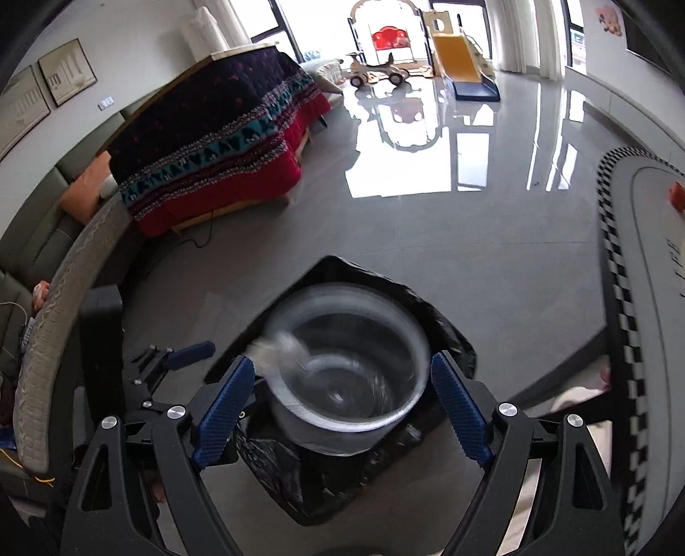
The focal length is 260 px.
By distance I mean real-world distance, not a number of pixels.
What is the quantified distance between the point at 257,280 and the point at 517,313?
2.486ft

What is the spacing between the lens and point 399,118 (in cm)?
133.3

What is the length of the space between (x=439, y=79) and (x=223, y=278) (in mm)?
2573

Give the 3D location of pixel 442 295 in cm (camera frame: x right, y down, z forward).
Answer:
(24.5, 1.8, 62.0)

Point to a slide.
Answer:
[463,64]

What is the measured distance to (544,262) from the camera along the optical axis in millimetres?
578

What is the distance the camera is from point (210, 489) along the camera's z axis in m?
0.46

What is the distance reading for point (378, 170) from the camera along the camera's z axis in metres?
1.01

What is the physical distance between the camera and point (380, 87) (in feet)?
6.25

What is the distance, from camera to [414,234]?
0.76 m

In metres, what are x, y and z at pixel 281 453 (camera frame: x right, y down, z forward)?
(-0.102, 0.273, 0.366)

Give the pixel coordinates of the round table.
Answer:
(642,240)

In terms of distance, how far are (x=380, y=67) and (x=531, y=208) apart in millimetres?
2050

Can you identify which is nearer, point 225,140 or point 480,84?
point 225,140

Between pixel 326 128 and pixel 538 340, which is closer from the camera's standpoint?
pixel 538 340

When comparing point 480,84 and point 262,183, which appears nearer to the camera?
point 262,183

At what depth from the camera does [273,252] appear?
34.42 inches

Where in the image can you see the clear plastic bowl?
(349, 372)

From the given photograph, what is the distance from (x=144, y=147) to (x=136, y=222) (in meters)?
0.40

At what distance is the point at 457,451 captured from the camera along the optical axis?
41.4cm

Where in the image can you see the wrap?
(278, 347)
